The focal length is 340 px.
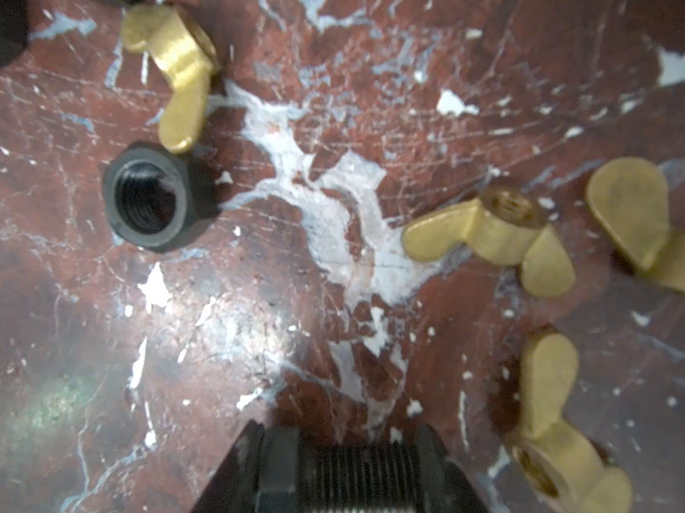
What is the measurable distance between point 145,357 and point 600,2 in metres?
0.147

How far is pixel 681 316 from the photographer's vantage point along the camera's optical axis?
8.6 centimetres

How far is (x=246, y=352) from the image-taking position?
101 mm

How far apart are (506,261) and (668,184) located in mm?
42

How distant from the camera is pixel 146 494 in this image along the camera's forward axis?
0.115m

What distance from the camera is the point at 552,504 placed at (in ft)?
0.280

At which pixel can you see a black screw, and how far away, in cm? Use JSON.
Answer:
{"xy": [355, 468], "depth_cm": 9.3}

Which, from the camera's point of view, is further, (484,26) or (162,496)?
(162,496)

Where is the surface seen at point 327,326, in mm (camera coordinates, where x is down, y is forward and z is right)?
(18, 97, -5)

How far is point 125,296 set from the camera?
10.3 centimetres

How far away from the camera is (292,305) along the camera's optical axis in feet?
0.318

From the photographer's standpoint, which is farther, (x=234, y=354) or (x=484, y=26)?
(x=234, y=354)

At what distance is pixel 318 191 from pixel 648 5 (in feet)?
0.271

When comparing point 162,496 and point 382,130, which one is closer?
point 382,130

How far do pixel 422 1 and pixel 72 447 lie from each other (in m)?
0.164

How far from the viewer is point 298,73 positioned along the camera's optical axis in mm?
86

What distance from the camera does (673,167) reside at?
8.0 centimetres

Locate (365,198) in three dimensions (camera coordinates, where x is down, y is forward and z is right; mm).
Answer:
(-14, 89, 6)
